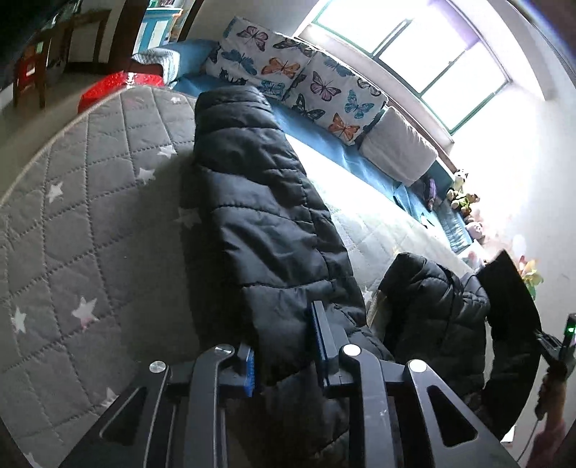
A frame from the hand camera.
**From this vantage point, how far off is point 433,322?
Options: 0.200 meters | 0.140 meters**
0.200 meters

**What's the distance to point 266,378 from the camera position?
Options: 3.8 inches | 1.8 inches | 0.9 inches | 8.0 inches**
3.8 inches

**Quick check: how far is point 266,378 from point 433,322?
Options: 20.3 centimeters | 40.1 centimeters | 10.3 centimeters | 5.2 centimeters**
20.3 centimeters

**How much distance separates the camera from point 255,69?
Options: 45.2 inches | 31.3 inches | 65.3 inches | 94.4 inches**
45.2 inches

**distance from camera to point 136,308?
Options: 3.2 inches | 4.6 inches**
4.6 inches

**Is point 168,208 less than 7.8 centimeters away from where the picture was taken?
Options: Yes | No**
No

